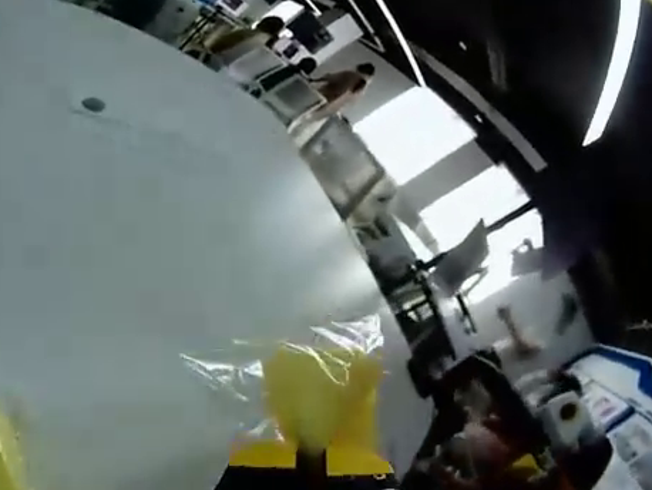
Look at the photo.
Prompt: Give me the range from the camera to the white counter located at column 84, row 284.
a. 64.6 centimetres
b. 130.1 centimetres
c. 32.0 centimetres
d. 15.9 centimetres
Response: d.

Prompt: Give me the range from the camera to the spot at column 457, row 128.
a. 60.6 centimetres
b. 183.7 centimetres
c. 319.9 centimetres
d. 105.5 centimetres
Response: c.

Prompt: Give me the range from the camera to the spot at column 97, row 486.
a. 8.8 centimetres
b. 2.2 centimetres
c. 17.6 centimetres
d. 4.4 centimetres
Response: a.

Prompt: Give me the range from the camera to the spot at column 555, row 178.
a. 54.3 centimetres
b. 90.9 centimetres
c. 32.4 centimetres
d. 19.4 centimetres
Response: a.

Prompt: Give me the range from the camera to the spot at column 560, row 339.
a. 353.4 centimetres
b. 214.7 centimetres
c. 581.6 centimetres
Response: b.

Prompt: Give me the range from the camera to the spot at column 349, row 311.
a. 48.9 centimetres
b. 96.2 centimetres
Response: a.

